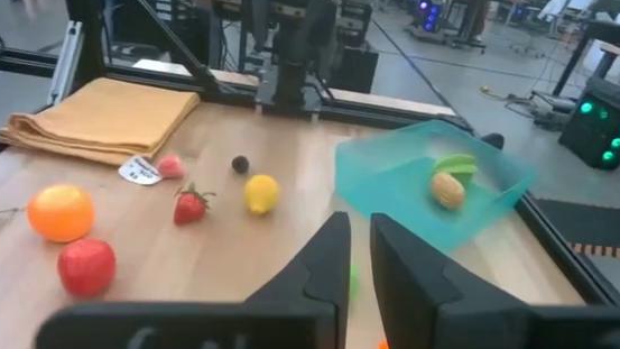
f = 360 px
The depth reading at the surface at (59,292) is 32 cm.
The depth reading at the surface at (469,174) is 56 cm.
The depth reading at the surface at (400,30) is 469 cm.
